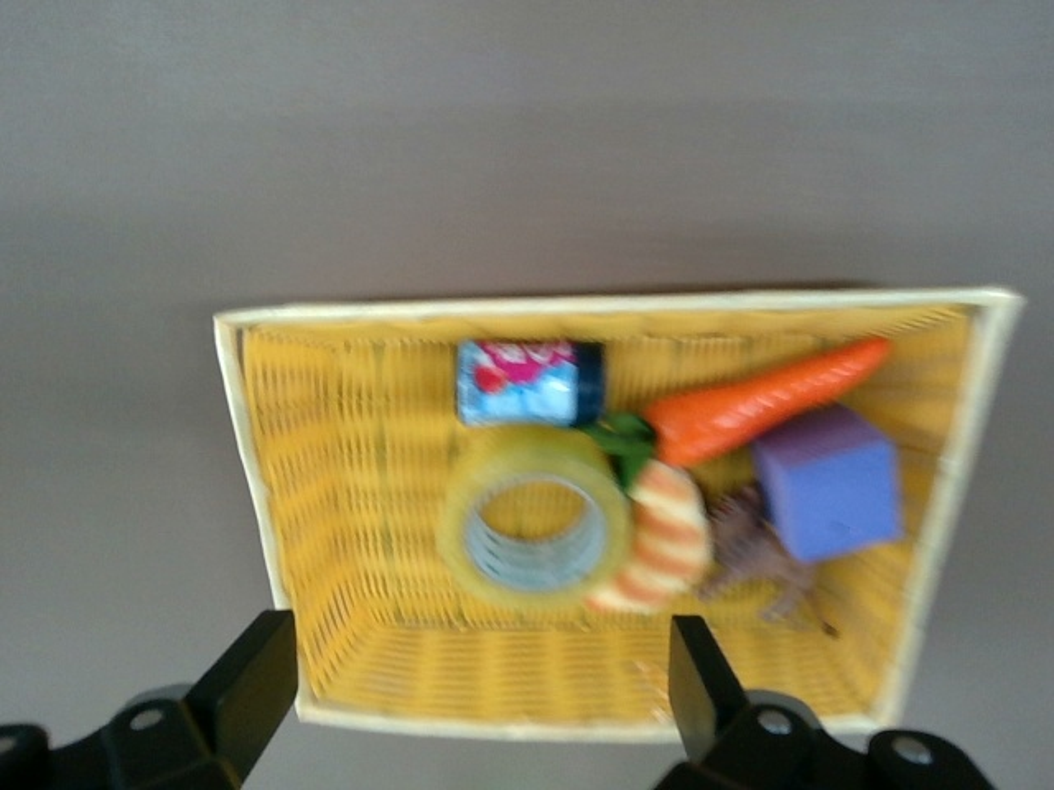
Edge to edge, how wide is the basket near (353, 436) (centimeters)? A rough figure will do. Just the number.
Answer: 38
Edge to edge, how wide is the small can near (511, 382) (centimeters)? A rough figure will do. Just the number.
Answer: 4
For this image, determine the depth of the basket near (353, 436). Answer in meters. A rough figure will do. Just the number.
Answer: 0.40
